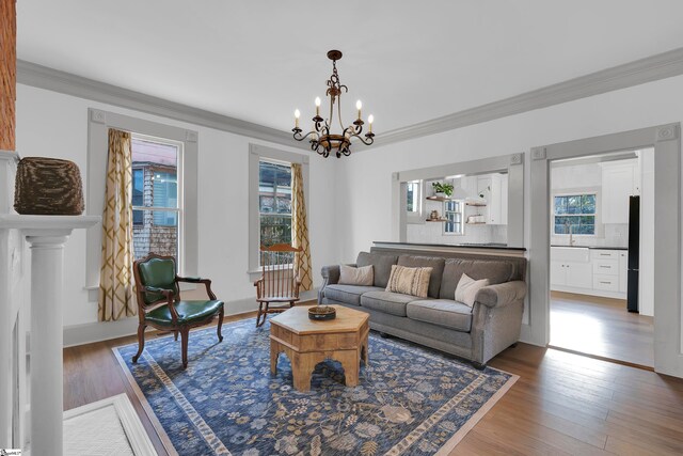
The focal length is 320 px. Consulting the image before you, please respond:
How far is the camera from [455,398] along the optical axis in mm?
2443

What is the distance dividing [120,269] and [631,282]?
23.3 feet

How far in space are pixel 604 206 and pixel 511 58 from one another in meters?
4.91

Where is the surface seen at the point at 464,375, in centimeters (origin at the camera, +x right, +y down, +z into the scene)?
(108, 129, 284)

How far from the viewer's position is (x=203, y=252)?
4418mm

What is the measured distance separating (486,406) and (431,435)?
23.4 inches

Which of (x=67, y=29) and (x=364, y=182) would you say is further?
(x=364, y=182)

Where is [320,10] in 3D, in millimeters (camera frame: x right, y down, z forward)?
(-148, -1547, 2307)

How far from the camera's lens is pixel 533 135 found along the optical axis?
147 inches

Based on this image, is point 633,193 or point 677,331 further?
point 633,193

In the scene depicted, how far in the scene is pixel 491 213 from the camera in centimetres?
753

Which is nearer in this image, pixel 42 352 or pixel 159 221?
pixel 42 352

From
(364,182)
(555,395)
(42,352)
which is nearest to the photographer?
(42,352)

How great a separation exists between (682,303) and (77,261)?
585 cm

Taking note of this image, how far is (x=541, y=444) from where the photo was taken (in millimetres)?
1946

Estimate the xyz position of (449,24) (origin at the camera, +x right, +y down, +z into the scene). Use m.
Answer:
(0.82, -1.54, 2.45)

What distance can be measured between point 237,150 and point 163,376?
10.3ft

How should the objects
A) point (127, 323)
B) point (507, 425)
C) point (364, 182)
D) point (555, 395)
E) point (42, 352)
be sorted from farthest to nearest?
point (364, 182) → point (127, 323) → point (555, 395) → point (507, 425) → point (42, 352)

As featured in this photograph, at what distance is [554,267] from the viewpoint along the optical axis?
664cm

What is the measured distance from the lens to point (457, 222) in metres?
7.27

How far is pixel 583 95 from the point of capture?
11.0 feet

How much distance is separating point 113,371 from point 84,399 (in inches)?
18.4

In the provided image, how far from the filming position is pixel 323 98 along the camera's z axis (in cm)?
382
